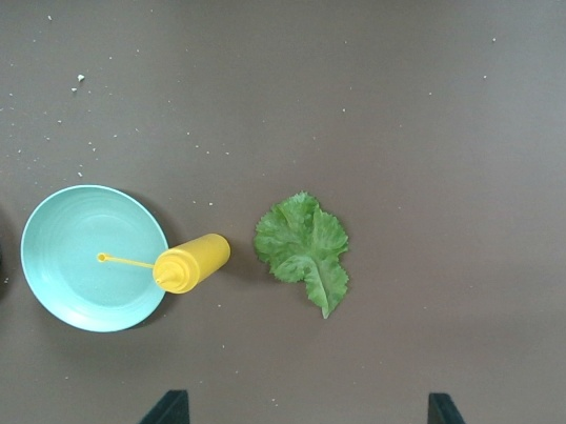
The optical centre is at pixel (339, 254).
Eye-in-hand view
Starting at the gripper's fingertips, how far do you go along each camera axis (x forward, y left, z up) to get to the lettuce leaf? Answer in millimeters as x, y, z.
(383, 42, 80)
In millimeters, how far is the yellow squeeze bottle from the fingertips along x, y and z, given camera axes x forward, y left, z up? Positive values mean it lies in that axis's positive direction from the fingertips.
(246, 147, 48)
